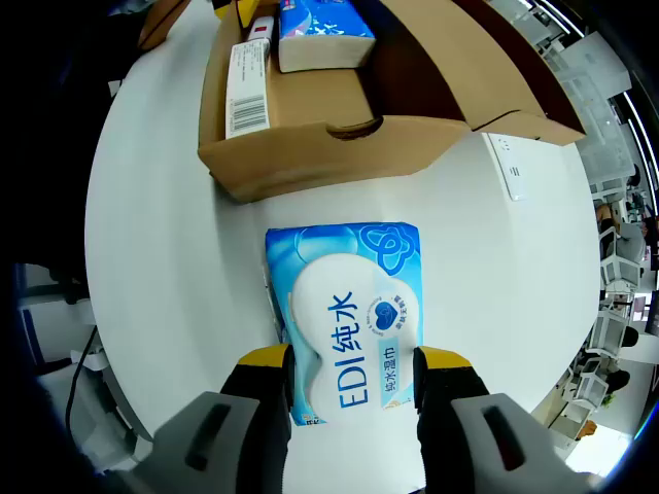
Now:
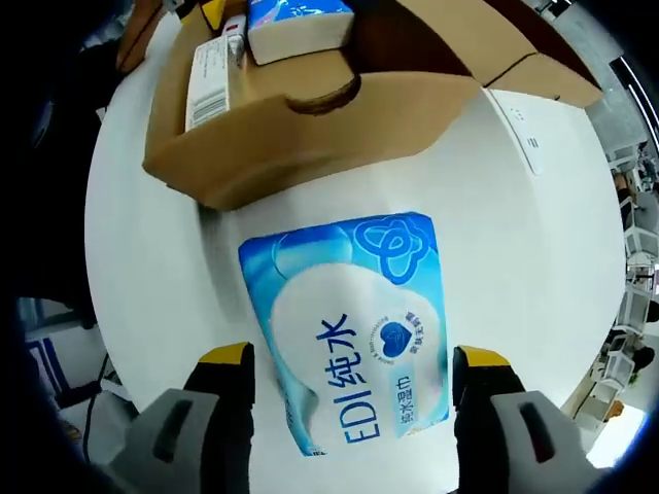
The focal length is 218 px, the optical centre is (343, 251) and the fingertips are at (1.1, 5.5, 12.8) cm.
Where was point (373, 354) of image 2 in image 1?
[368, 325]
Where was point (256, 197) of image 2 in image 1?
[276, 193]
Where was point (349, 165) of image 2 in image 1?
[358, 177]
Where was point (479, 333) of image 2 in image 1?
[449, 334]
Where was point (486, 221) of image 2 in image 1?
[465, 237]
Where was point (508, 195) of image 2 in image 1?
[486, 216]
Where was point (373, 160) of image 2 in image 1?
[377, 175]
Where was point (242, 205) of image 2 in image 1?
[261, 199]
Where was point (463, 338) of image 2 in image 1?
[436, 335]
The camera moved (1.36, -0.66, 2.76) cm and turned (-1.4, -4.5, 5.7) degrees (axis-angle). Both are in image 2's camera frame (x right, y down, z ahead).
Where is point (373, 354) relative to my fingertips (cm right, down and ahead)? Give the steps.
Match in image 1: (368, 325)
Lens distortion: too large to triangulate
Depth ≈ 8.2 cm
Right of the camera ≈ 1.2 cm
Down from the camera ≈ 4.2 cm
From the fingertips = (right, down, depth) - fingertips = (1.2, 4.2, 8.2) - (1.1, 5.5, 12.8) = (0.1, -1.3, -4.6) cm
Between the fingers? maybe
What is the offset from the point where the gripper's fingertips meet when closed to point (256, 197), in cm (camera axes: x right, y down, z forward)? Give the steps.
Match in image 1: (276, 193)
Lens distortion: small
With the camera's turn undone = (276, 193) rotated by (1.4, 4.5, -5.7) degrees = (288, 195)
Shift in x = 288 - 256 = 32 px
Pixels from centre = 288 - 343 = -55 px
Depth = (focal length * move right - pixels from centre * move ahead) / shift = (218 * 1.36 - (-55) * 2.76) / 32 = (296.48 - (-151.8)) / 32 = 448.28 / 32 = 14.0 cm
Right of the camera ≈ -6.0 cm
Down from the camera ≈ -3.8 cm
From the fingertips = (right, down, depth) - fingertips = (-6.0, -3.8, 14.0) - (1.1, 5.5, 12.8) = (-7.1, -9.3, 1.2) cm
Between the fingers? no
